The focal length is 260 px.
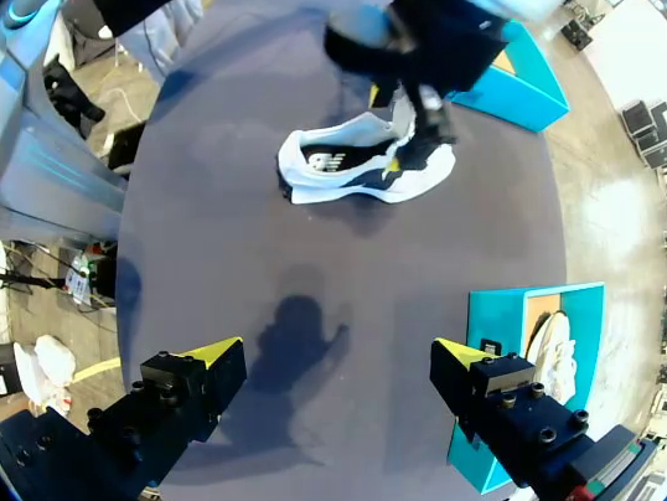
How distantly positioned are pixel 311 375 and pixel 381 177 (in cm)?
31.9

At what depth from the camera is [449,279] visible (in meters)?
0.42

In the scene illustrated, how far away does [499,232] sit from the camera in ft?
1.44

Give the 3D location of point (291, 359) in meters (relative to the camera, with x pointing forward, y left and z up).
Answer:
(0.377, 0.065, -0.168)

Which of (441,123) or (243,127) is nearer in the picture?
(441,123)

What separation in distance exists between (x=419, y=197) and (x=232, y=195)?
31.5 centimetres

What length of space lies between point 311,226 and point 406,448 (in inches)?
17.45

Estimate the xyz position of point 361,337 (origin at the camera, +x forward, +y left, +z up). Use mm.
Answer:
(392, -43, -137)

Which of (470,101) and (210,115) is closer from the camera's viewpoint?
(210,115)

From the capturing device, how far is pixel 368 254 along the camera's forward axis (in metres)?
0.41

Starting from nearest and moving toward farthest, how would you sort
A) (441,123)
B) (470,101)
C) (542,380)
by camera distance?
(441,123) < (542,380) < (470,101)

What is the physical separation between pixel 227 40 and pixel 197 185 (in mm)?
394

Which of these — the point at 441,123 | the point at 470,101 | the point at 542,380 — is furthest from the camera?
the point at 470,101

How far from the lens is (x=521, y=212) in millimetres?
452

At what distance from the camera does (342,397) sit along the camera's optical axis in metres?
0.38

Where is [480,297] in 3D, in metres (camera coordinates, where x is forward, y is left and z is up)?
(0.385, -0.246, -0.079)

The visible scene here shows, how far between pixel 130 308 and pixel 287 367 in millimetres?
300

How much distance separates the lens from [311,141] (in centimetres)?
35.1

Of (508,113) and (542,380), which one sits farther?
(508,113)

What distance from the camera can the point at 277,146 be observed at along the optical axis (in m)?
0.41

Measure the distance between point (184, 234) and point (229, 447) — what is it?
1.259 ft

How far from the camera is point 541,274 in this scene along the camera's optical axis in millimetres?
442

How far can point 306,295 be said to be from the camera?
39.1 centimetres
